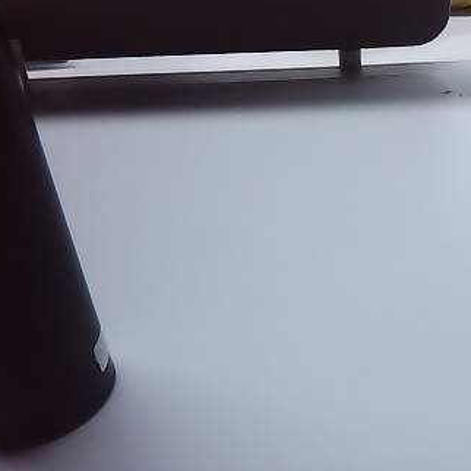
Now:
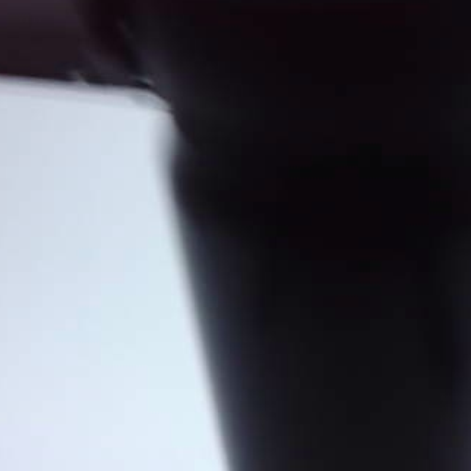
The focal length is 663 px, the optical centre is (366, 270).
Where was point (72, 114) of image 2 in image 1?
out of view
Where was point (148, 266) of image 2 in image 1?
out of view
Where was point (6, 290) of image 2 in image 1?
out of view
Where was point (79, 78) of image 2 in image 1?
out of view
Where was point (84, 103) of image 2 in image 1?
out of view
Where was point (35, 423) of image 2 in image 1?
out of view
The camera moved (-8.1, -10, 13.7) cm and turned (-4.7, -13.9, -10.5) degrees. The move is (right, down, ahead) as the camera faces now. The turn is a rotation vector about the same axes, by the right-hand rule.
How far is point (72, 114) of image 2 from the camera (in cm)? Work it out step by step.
Same point in image 1: out of view, so can't triangulate
Depth by eye ≈ 50.8 cm
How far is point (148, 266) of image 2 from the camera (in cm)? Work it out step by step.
Same point in image 1: out of view, so can't triangulate
Depth by eye ≈ 35.1 cm
